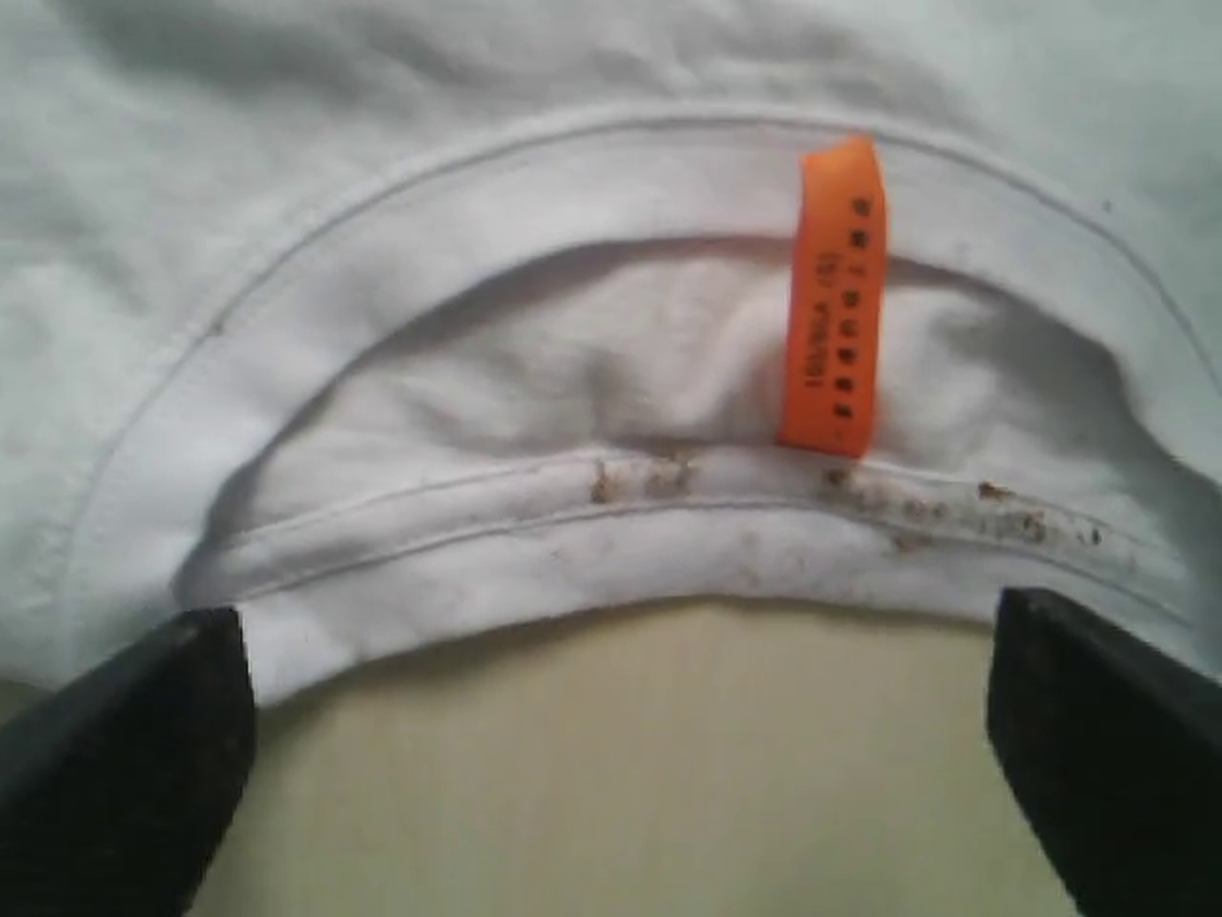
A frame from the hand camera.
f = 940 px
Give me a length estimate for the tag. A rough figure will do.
~0.05 m
